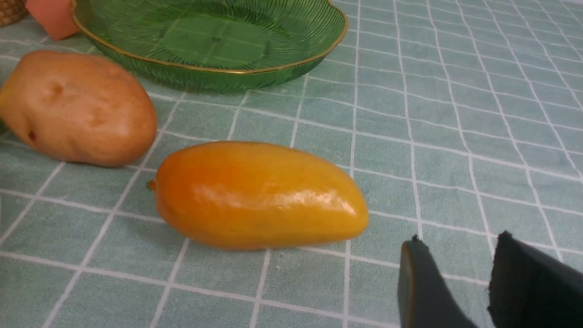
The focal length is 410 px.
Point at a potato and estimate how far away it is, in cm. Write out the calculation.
Position in the image: (78, 110)
Edge pixels: (71, 161), (86, 54)
Size in pixels = √((86 - 71)² + (161 - 54)²) = 108 px
Actual size ≈ 6.6 cm
Distance = focal length · actual size / size in pixels = 410 · 6.6 / 108 = 25.1 cm
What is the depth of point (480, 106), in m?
0.39
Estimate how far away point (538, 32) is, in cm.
54.7
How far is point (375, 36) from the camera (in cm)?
47.1
